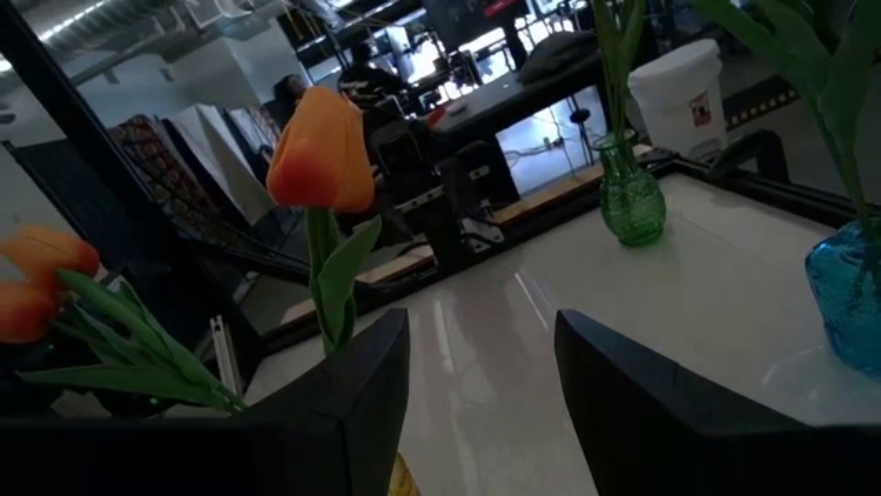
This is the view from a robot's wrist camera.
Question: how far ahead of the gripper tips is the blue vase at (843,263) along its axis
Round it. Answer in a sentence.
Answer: The blue vase at (843,263) lies ahead of the gripper tips, along the gripper axis, by 17cm.

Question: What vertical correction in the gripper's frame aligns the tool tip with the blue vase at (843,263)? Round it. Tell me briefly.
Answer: Move 5cm down.

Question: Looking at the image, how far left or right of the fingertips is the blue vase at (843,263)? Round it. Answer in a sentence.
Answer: Seen from the wrist camera, the blue vase at (843,263) is offset from the fingertips by 24cm right.

